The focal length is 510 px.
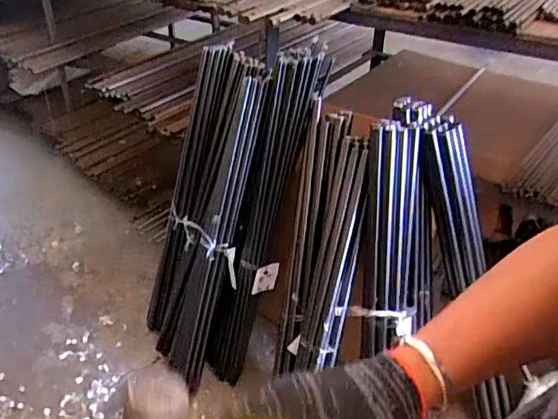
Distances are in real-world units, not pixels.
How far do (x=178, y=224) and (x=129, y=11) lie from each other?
1.39m

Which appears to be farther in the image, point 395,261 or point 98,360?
point 98,360

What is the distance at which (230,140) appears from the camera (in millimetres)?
1414

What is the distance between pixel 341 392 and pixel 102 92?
5.684ft

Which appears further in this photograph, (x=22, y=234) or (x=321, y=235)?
(x=22, y=234)

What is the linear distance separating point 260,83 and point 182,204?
1.422 feet

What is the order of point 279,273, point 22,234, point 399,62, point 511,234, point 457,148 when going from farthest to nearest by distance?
1. point 399,62
2. point 22,234
3. point 511,234
4. point 279,273
5. point 457,148

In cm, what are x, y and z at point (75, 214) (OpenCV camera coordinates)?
(-85.5, 2.3, 206.5)

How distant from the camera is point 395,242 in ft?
4.00

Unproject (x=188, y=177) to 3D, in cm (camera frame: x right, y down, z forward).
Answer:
(-26.4, -9.2, 145.6)

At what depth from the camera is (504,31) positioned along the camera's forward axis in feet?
4.04

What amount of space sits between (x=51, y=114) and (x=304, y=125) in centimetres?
174.8

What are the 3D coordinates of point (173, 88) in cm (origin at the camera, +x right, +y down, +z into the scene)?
(-39.0, -44.4, 186.0)

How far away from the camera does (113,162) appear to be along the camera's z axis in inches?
85.44

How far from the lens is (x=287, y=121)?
4.242 ft

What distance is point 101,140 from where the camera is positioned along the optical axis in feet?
7.44

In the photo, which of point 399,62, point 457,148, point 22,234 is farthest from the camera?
point 399,62

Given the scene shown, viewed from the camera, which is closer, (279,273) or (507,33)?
(507,33)

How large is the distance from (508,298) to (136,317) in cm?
147.4

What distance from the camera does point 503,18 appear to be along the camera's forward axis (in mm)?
1246

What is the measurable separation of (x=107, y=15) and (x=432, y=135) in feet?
6.13

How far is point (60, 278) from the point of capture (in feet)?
5.94

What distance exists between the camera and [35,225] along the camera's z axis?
6.687ft
